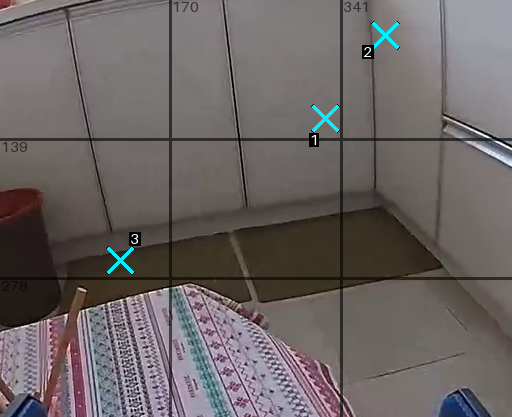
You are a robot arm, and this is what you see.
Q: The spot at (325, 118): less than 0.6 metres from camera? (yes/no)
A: No
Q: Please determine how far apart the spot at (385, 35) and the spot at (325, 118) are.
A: 0.30 metres
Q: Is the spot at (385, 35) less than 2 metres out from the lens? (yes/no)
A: Yes
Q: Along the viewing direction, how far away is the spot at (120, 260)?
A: 1.41 metres
